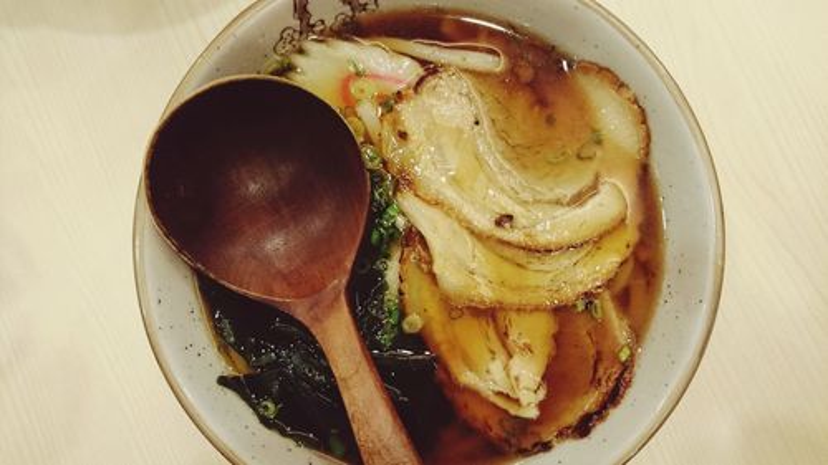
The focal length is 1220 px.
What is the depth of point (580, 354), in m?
0.412
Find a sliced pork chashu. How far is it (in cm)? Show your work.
Location: (492, 161)
Endpoints: (383, 141), (635, 177)
Size in the image = √((635 − 383)² + (177 − 141)²) = 255 px
Actual size ≈ 8.5 cm
Depth = focal length × actual size ÷ size in the image = 1220 × 8.5 ÷ 255 = 40.7 cm
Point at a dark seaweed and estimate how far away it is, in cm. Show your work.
Location: (305, 368)
Endpoints: (235, 391), (398, 321)
Size in the image = √((398 − 235)² + (391 − 321)²) = 177 px
Actual size ≈ 5.9 cm
Depth = focal length × actual size ÷ size in the image = 1220 × 5.9 ÷ 177 = 40.7 cm
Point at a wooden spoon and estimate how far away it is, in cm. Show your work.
Location: (277, 222)
Endpoints: (204, 90), (406, 460)
Size in the image = √((406 − 204)² + (460 − 90)²) = 422 px
Actual size ≈ 13.5 cm
Depth = focal length × actual size ÷ size in the image = 1220 × 13.5 ÷ 422 = 39.0 cm
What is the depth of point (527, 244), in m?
0.406
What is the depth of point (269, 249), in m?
0.393
